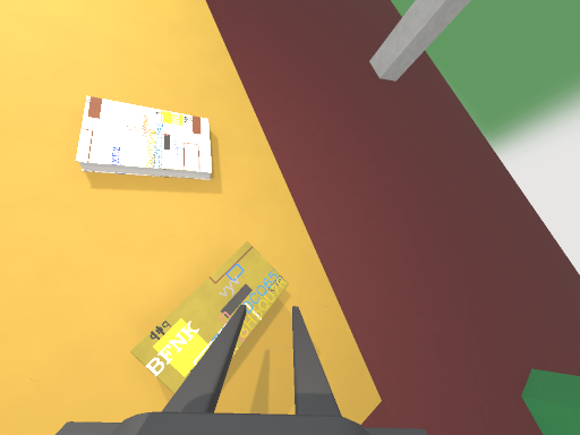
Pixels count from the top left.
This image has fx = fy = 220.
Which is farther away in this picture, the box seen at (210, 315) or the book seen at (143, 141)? the book
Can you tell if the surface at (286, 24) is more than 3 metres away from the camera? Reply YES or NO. NO
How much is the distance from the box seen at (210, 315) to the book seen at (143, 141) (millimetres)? around 288 millimetres
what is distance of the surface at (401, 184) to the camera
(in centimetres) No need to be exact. around 187 centimetres
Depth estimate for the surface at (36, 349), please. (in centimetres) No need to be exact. around 23 centimetres
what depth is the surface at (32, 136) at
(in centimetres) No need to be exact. around 30 centimetres
